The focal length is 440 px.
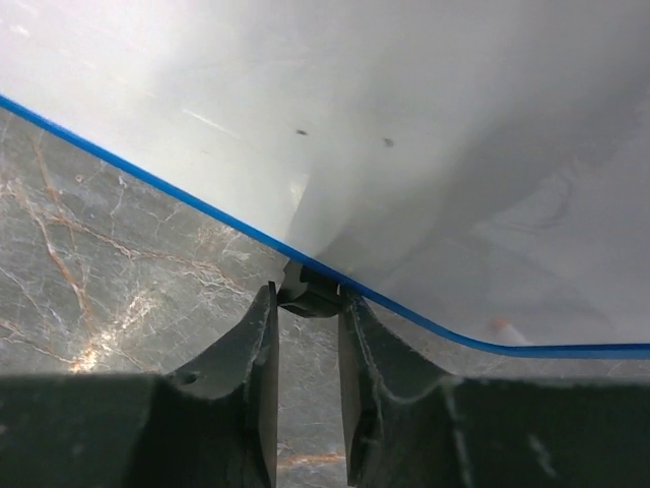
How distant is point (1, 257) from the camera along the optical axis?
0.16 m

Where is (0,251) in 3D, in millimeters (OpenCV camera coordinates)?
(-118, 3, 156)

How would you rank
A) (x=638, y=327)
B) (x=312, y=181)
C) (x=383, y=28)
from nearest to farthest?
(x=383, y=28) → (x=312, y=181) → (x=638, y=327)

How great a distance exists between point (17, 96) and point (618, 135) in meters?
0.18

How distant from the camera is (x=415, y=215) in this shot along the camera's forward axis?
14.5 cm

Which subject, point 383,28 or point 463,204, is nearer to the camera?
point 383,28

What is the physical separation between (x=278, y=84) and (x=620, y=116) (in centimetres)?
9.9

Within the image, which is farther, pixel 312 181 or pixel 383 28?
pixel 312 181

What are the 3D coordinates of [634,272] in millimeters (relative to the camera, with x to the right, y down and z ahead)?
(106, 10, 152)

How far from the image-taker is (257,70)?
0.415 feet

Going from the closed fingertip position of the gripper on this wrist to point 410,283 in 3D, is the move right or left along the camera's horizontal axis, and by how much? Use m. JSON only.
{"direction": "right", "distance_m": 0.035}

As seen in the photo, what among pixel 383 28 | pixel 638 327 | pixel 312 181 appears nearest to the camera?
pixel 383 28

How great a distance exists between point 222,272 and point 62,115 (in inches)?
2.82

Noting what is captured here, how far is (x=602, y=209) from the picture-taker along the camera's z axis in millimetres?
141

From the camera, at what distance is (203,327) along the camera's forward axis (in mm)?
171

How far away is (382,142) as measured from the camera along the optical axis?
0.442 ft

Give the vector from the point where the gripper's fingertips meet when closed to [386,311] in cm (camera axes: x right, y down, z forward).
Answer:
(2.7, 0.8, 1.8)

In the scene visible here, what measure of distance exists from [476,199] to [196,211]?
0.09m

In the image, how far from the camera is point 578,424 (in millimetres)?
32

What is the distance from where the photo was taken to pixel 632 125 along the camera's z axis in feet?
0.42

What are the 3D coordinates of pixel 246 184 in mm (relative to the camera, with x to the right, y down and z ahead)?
(-26, -19, 143)

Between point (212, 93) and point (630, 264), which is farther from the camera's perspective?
point (630, 264)

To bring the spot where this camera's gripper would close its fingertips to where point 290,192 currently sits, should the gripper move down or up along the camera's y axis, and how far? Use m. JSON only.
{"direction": "up", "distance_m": 0.034}

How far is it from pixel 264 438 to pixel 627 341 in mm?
148

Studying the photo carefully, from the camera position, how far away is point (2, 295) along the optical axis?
16.6 cm

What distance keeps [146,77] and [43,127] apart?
0.04 metres

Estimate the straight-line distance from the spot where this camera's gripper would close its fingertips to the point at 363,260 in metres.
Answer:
0.02
